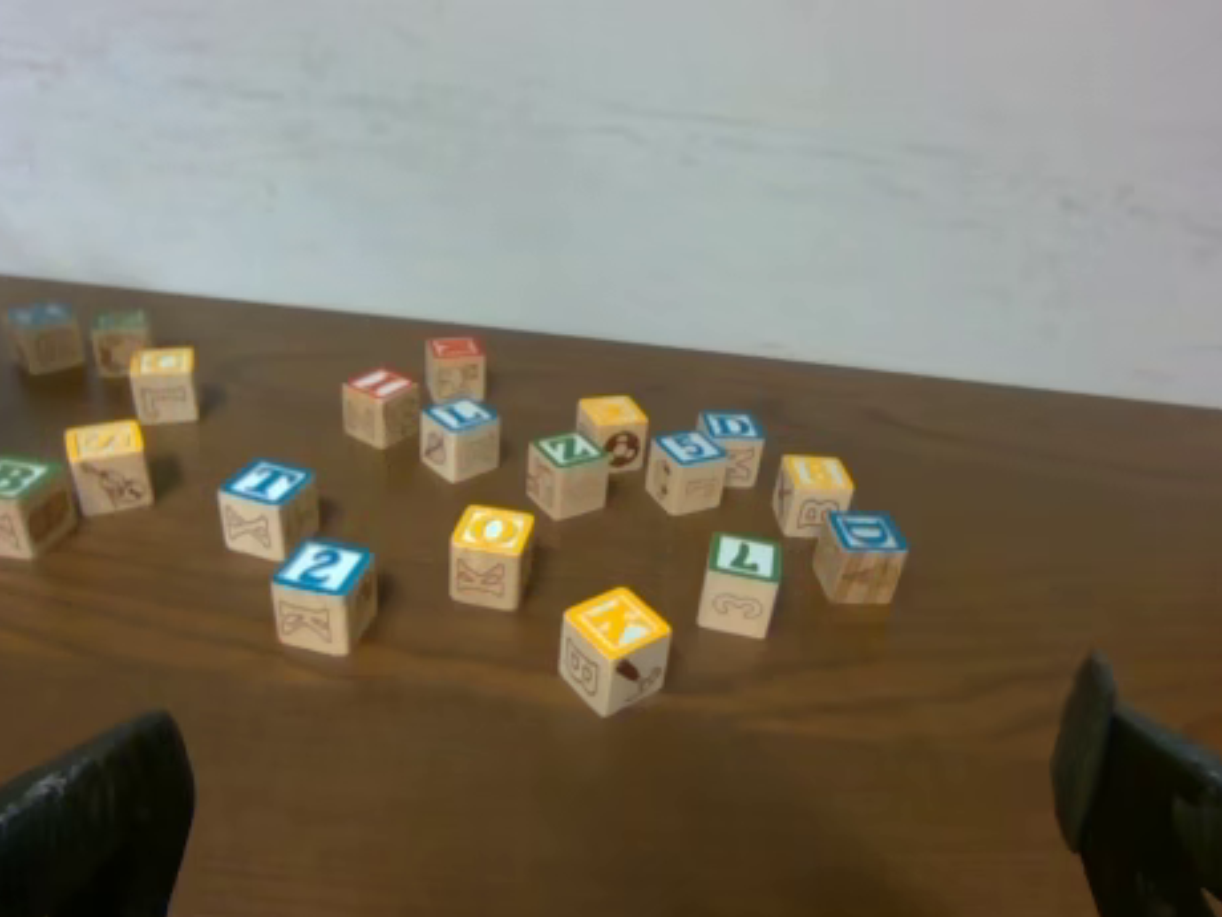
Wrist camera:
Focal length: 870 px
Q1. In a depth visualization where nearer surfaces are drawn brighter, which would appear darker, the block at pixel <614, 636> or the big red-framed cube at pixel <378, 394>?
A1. the big red-framed cube

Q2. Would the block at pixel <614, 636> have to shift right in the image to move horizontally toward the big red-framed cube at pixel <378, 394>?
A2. no

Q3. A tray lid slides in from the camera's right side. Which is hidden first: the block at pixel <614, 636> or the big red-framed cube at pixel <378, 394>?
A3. the block

